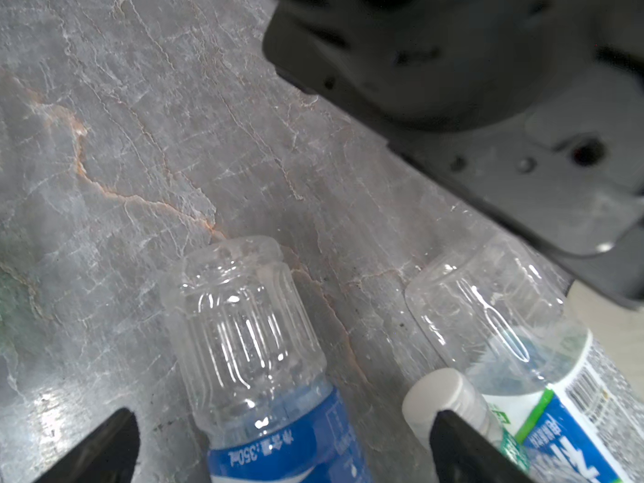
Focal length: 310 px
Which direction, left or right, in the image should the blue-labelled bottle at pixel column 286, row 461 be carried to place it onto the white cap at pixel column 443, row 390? right
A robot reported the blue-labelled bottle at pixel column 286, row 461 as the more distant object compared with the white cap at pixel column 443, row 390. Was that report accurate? no
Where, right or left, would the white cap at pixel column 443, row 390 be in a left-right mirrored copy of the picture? left
